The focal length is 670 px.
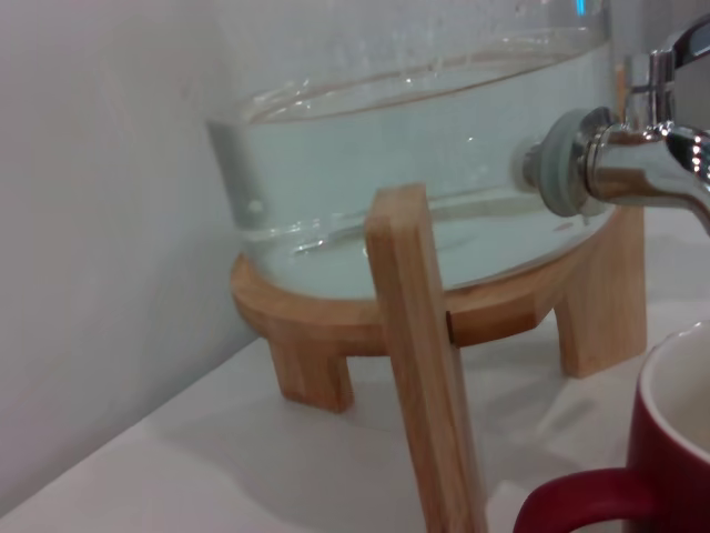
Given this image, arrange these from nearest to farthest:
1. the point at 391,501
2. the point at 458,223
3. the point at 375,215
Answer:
the point at 375,215
the point at 458,223
the point at 391,501

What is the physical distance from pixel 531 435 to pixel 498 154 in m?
0.147

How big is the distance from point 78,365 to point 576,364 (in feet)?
0.832

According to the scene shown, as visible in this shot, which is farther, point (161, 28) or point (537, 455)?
point (161, 28)

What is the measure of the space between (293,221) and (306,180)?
1.7 cm

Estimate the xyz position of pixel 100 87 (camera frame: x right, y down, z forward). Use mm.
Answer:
(-126, -93, 349)

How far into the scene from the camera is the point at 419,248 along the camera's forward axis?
6.52 inches

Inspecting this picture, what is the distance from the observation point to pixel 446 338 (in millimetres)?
195

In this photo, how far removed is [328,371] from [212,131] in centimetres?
14.7

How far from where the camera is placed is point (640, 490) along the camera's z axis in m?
0.167

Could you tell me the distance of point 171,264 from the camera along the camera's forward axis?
15.60 inches

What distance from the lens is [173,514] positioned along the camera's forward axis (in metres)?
0.301

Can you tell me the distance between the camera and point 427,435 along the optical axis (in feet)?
0.609

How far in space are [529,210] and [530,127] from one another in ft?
0.086

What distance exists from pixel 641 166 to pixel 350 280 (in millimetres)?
92

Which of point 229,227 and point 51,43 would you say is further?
point 229,227

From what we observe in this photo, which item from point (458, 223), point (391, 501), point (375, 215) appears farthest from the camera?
point (391, 501)

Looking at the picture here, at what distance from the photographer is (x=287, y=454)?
1.058ft

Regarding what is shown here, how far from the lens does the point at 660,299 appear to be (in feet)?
1.260

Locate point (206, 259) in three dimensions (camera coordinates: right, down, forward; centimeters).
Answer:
(-8.7, -0.6, 41.5)

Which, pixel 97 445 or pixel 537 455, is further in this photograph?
pixel 97 445

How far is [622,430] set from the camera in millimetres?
290

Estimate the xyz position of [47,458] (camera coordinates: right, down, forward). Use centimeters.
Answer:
(-15.4, 9.7, 35.0)
